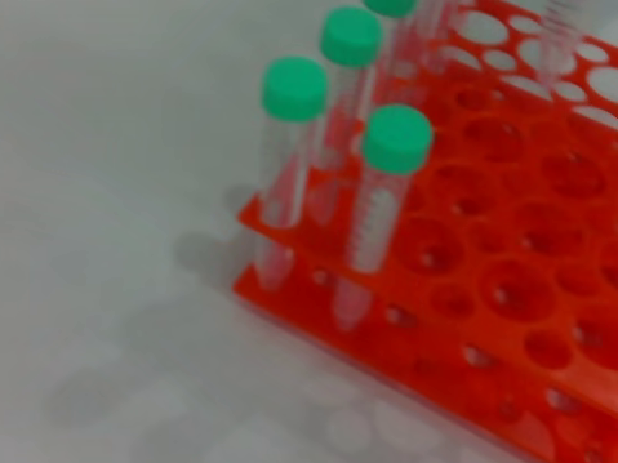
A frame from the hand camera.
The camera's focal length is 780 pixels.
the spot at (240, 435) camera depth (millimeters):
290
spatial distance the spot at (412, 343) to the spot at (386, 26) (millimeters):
125
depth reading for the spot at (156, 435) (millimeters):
286
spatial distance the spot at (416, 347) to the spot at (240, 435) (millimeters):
77
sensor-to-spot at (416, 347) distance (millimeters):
313
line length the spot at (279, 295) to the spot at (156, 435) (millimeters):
73
